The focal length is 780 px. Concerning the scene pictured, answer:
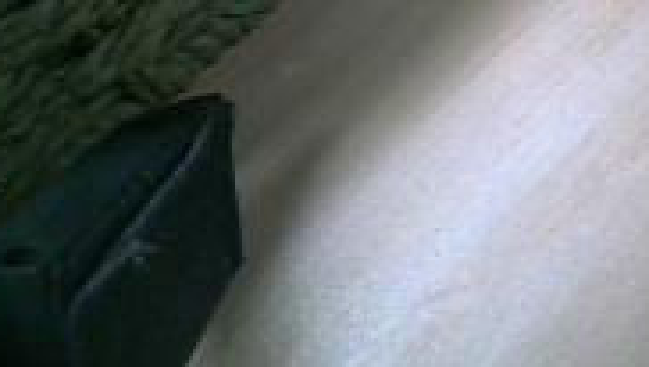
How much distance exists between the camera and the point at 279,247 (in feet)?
0.350

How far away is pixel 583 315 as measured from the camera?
0.102 metres

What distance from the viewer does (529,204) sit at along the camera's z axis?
0.108 m

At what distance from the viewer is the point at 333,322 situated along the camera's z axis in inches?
4.26

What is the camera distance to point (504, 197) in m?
0.109

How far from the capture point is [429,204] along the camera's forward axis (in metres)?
0.111

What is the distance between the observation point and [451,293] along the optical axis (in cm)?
10.6

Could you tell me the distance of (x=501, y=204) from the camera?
0.109 meters
